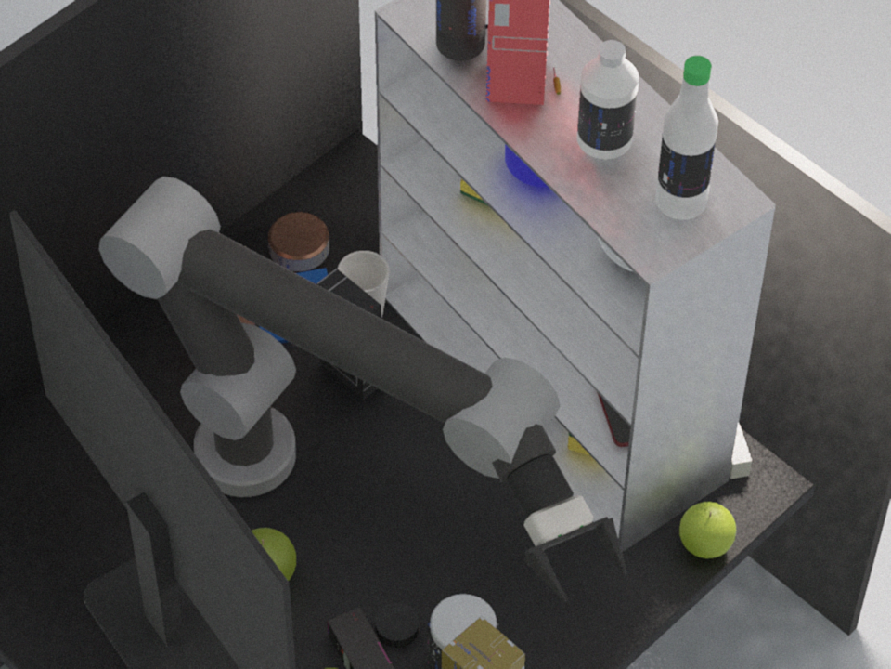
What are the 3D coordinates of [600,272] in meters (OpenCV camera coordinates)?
(0.186, -0.074, 3.205)

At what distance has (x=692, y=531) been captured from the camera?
11.280 feet

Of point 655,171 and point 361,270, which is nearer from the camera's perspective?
point 655,171

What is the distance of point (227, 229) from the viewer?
3.79 m

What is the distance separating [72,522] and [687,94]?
3.544 ft

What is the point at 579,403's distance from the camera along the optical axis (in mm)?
3441

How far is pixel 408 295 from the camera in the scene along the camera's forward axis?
3720 mm

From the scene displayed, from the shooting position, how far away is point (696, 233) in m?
3.06

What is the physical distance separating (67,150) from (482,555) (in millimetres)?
746

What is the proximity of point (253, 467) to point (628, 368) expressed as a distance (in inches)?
21.34

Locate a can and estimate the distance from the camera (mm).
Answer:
[299, 242], 3738 mm

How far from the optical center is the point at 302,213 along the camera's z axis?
3.77 meters

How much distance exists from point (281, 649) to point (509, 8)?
767 millimetres

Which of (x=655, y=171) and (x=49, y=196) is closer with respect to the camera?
(x=655, y=171)

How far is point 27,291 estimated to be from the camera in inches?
128.03

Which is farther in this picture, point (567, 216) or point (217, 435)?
point (217, 435)

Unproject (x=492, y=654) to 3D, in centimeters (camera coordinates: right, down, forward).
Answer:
(5.6, 37.9, 316.8)

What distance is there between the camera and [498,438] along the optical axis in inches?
128.30
